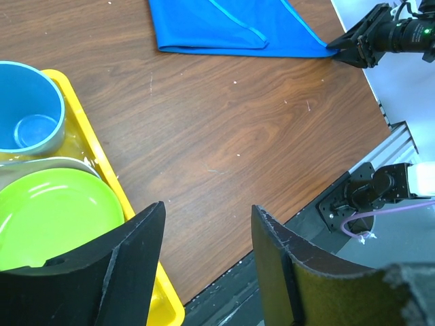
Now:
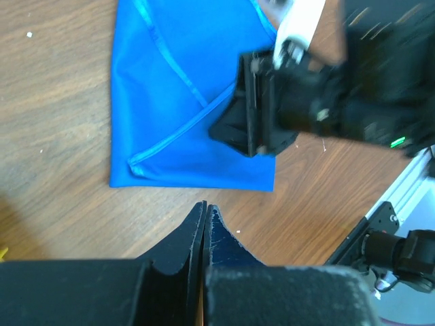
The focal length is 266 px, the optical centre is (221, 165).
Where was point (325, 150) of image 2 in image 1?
[309, 110]
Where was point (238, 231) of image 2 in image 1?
[238, 154]
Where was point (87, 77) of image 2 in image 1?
[140, 30]
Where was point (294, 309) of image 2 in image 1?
on the gripper
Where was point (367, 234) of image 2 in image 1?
[349, 183]
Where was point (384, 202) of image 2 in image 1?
[365, 163]
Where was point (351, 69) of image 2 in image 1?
moved
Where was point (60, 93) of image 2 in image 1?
[123, 37]
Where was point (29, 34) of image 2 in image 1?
[109, 2]
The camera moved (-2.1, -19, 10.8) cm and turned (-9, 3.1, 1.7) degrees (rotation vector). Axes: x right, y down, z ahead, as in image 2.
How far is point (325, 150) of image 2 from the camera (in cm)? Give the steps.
Match in image 1: (309, 110)
Lens distortion: small
With the camera's turn undone = (309, 110) rotated by (9, -3.1, -1.7) degrees = (295, 63)
Disparity in y = 63 − 150 = -87 px
Pixels from centre = 63 − 165 = -102 px
Depth = (focal length × move down − pixels from centre × move ahead) ÷ disparity = (266 × (-19) − (-102) × 10.8) ÷ (-87) = (-5054 − (-1101.6)) ÷ (-87) = -3952.4 ÷ (-87) = 45.4 cm
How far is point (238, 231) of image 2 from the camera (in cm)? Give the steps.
Match in image 1: (238, 154)
Lens distortion: small
With the camera's turn undone = (238, 154) rotated by (9, -3.1, -1.7) degrees = (223, 111)
Disparity in y = 111 − 231 = -120 px
Pixels from centre = 111 − 165 = -54 px
Depth = (focal length × move down − pixels from centre × move ahead) ÷ disparity = (266 × (-19) − (-54) × 10.8) ÷ (-120) = (-5054 − (-583.2)) ÷ (-120) = -4470.8 ÷ (-120) = 37.3 cm
